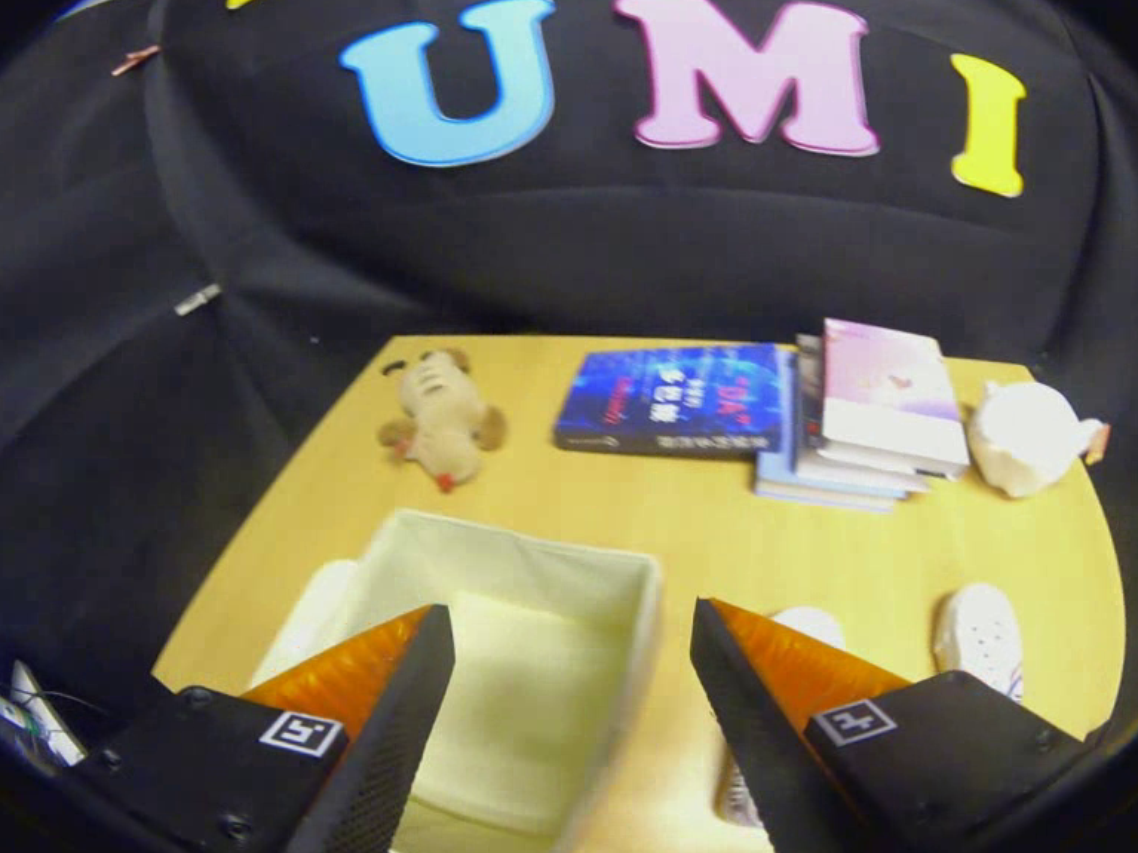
length the dark blue book at x=669, y=401 please
In centimeters, please. Answer in JSON.
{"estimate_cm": 26.0}
In the actual world, the small plush toy at x=451, y=426 is how far from the dark blue book at x=669, y=401? In centimeters, please. Answer in JSON.
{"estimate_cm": 26.4}
